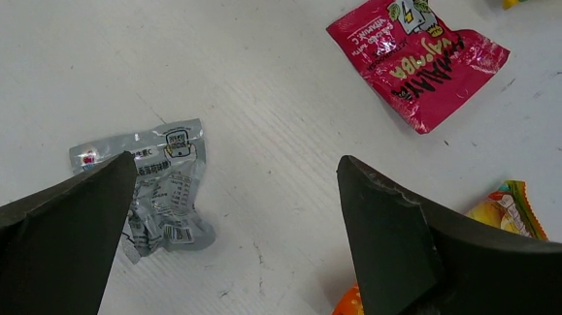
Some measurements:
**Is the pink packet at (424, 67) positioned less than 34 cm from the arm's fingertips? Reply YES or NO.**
YES

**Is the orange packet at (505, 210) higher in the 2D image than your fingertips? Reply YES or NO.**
NO

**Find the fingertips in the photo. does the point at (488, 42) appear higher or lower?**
higher

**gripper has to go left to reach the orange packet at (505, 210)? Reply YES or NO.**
NO

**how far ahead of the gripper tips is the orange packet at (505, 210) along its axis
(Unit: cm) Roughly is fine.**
3 cm

